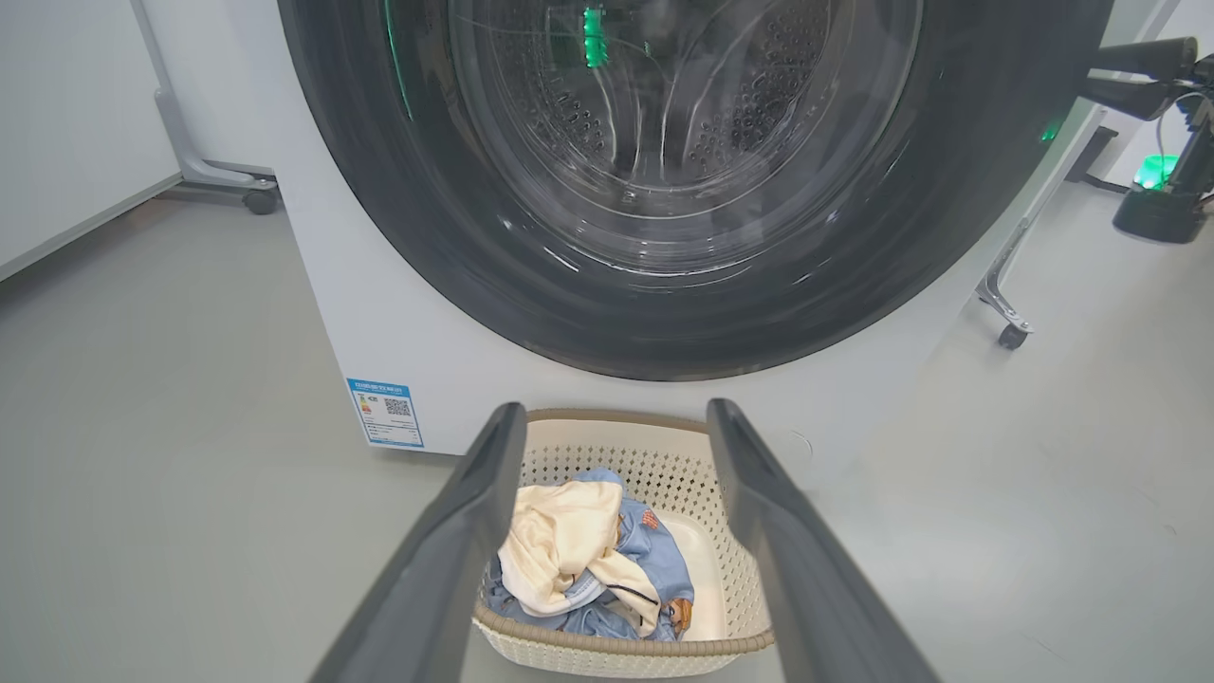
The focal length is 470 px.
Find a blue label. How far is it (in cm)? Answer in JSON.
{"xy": [384, 415], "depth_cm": 52.2}
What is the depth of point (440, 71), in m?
0.298
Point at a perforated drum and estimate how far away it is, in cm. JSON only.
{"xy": [760, 103], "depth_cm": 34.6}
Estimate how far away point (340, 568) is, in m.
0.472
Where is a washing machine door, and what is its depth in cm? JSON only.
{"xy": [437, 256], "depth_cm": 36.1}
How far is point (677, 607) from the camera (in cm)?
43.3
